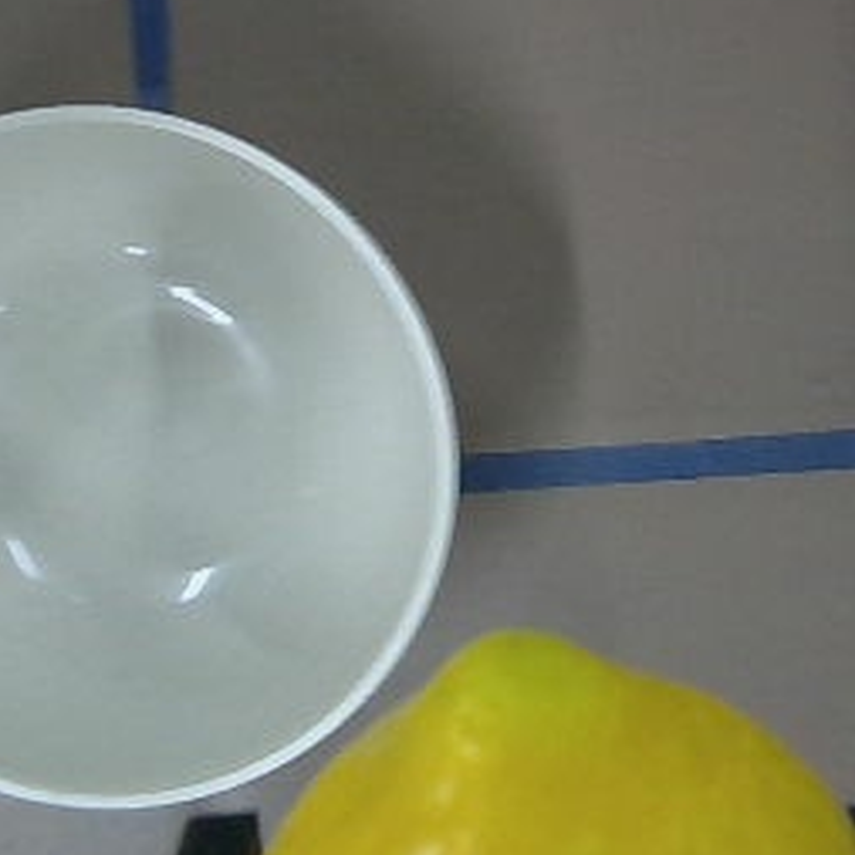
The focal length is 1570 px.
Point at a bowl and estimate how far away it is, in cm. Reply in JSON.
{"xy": [99, 424], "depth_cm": 40.2}
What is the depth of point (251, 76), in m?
0.40
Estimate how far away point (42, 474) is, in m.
0.40
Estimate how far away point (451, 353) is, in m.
0.40
